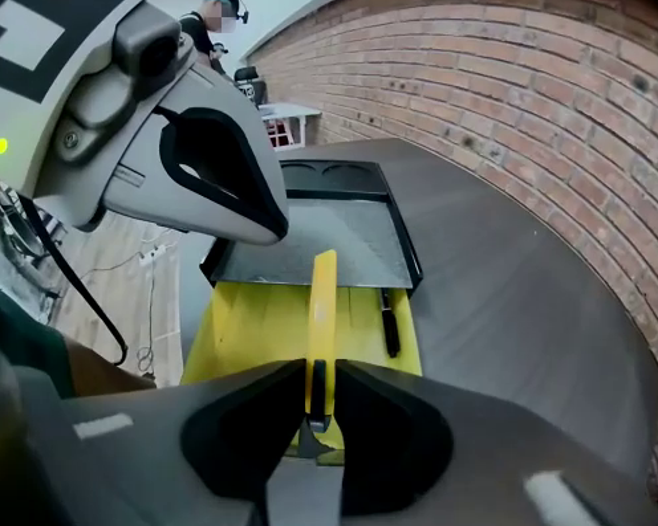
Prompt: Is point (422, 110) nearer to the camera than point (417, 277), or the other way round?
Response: point (417, 277)

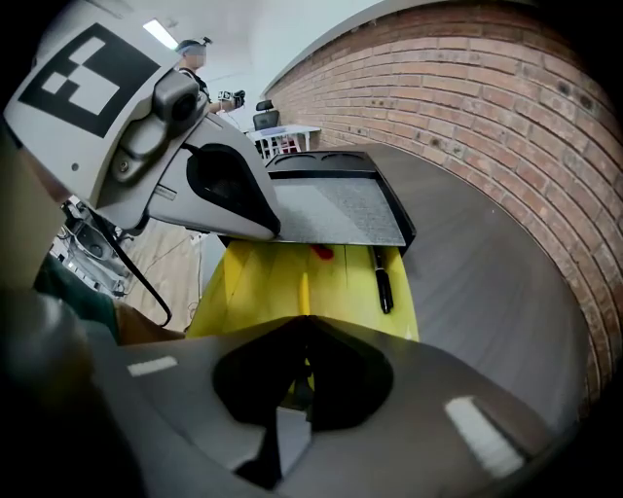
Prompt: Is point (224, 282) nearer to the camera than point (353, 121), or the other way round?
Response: point (224, 282)

